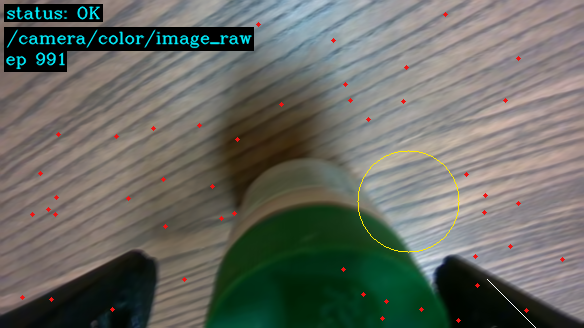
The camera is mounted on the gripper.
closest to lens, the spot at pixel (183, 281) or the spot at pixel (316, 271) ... The spot at pixel (316, 271).
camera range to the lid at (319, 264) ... 7cm.
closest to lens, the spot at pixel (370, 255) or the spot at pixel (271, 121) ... The spot at pixel (370, 255).
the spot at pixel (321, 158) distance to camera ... 15cm.
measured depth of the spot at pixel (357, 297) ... 7cm.
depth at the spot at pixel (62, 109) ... 14cm.
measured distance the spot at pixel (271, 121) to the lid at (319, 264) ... 9cm.
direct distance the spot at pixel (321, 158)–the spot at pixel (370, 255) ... 8cm.
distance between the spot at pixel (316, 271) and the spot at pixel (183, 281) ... 13cm.
